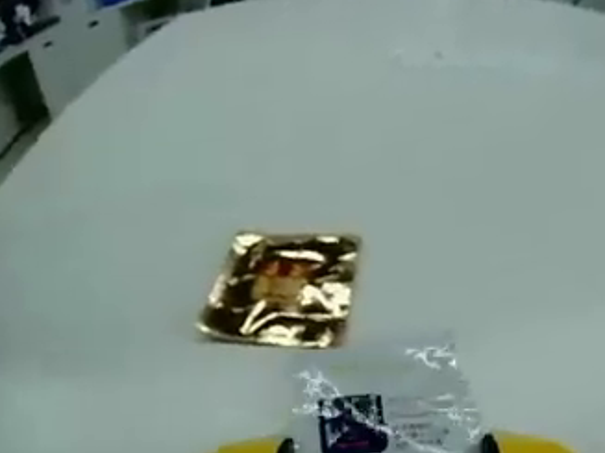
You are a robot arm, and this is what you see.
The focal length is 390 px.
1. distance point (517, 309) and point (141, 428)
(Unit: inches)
Approximately 7 inches.
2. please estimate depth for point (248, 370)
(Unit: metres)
Approximately 0.15 metres.
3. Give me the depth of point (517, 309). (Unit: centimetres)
Approximately 15 centimetres.
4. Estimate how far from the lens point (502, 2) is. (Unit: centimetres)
Approximately 66 centimetres.
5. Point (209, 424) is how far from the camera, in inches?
Approximately 5 inches.
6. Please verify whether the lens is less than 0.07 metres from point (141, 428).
No.
